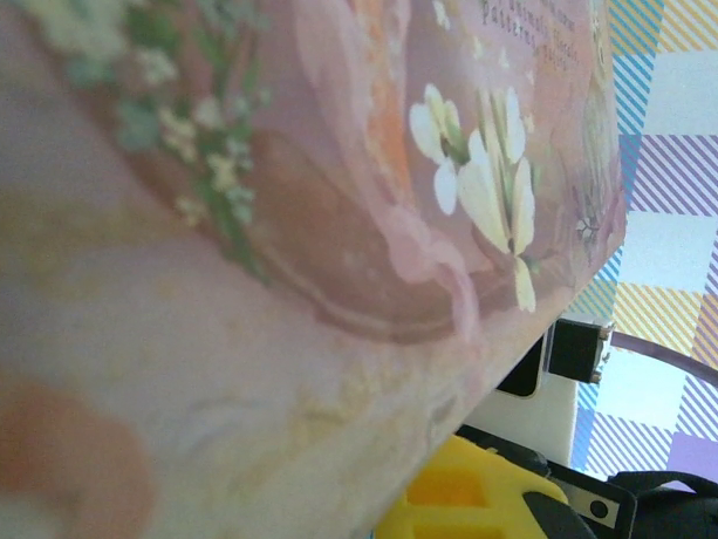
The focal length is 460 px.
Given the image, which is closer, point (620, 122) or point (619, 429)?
point (620, 122)

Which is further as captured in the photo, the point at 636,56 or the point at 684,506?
the point at 636,56

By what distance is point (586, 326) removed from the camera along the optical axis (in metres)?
0.181

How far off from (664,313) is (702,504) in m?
0.397

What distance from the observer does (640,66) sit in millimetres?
523

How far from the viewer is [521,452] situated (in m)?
0.174

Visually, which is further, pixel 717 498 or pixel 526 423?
pixel 717 498

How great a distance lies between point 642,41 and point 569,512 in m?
0.619

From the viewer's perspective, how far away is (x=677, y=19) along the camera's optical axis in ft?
1.643

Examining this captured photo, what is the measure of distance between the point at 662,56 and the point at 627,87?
43 millimetres

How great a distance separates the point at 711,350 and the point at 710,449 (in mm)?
122

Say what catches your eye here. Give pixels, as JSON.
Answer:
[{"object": "box", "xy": [282, 220]}]

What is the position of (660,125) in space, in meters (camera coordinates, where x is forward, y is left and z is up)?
(0.523, -0.345, 0.165)

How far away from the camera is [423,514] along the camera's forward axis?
0.058m

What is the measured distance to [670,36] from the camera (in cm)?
50.6

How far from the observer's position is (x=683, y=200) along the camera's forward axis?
52.3cm

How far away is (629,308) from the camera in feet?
1.855

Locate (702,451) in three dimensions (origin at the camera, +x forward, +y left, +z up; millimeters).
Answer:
(553, -416, -221)
